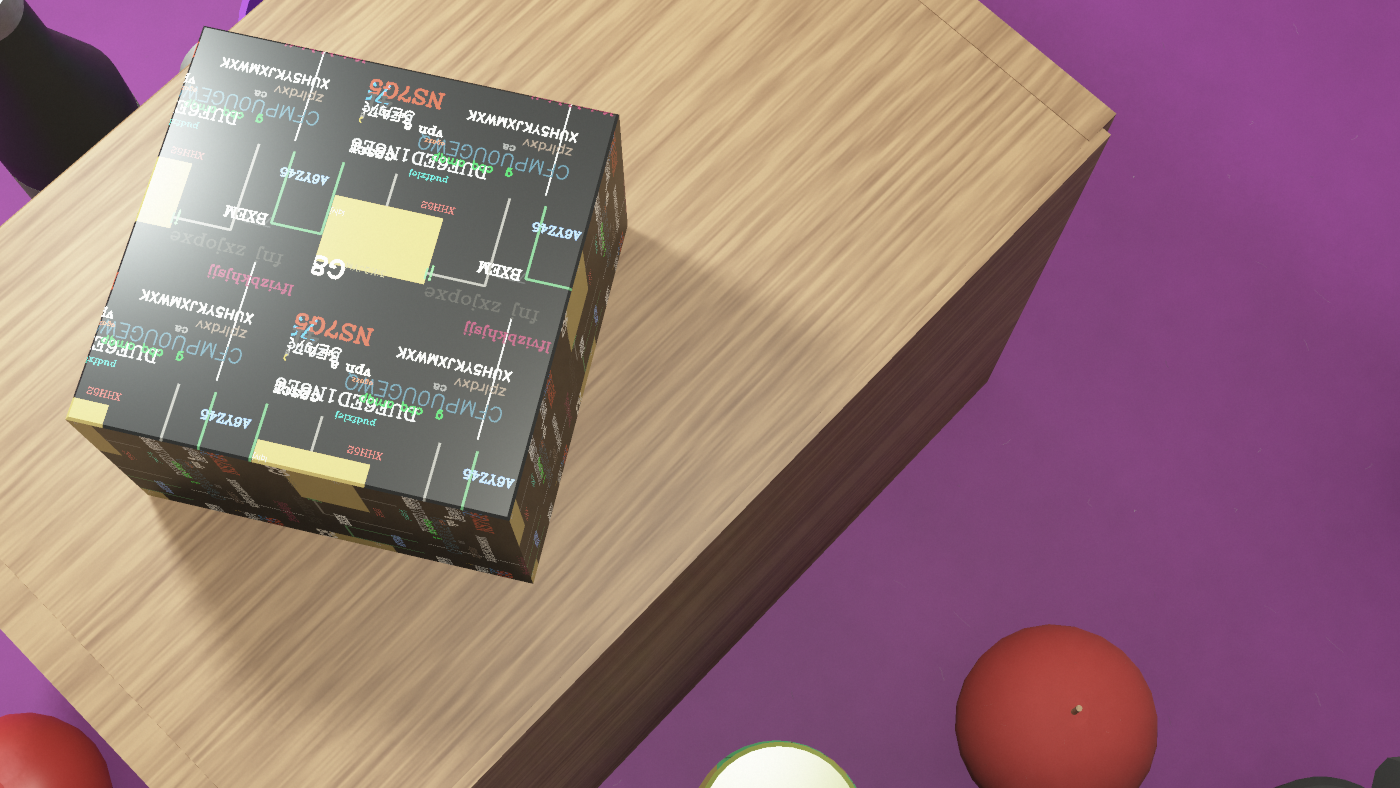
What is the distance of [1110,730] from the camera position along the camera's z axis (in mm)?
743

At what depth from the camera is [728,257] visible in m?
0.600

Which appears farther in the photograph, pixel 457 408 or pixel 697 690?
pixel 697 690

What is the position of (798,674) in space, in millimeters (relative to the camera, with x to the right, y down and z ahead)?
(44, 125, 824)

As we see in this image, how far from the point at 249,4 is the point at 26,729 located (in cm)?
33.0

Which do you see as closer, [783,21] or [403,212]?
[403,212]

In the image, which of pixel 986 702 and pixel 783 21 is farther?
pixel 986 702

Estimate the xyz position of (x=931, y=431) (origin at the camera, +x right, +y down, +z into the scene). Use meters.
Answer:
(0.104, 0.017, 0.832)

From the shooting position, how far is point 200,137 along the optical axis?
0.522m

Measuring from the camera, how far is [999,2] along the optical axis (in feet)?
3.040

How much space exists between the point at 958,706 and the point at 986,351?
5.89 inches

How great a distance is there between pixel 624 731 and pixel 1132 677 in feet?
0.685

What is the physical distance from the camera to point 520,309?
1.664 ft

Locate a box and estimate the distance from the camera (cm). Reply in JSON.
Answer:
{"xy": [360, 303], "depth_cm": 50.7}

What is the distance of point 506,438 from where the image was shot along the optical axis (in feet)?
1.627

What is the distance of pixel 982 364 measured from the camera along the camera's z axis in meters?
0.800

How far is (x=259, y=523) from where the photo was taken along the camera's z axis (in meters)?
0.572

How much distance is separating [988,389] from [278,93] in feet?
1.415
